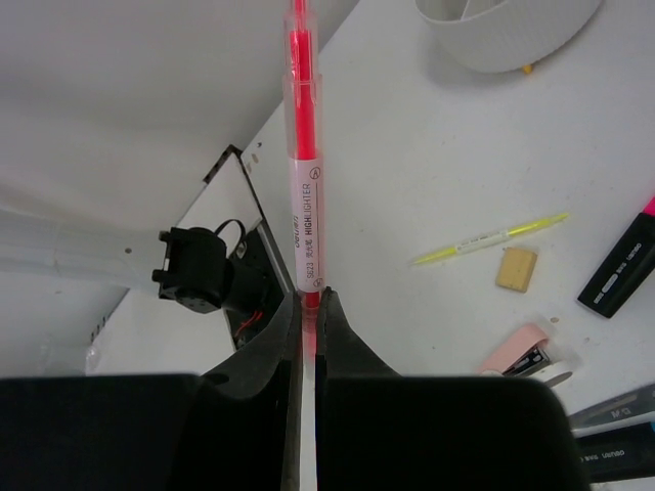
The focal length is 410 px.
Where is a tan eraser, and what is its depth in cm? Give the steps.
Pixel: (519, 261)
Edge pixels: (510, 288), (522, 250)
Size in pixels = √((522 - 510)² + (288 - 250)²) = 40 px
True size ≈ 3.2 cm
Depth = focal length × true size / size in pixels = 410 × 3.2 / 40 = 32.8 cm
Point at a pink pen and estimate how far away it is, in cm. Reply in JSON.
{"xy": [301, 41], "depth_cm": 9.9}
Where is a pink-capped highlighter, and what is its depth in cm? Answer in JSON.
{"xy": [628, 265], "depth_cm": 26.6}
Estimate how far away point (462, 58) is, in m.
0.38
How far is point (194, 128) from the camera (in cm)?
69.5
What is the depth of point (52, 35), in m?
0.54
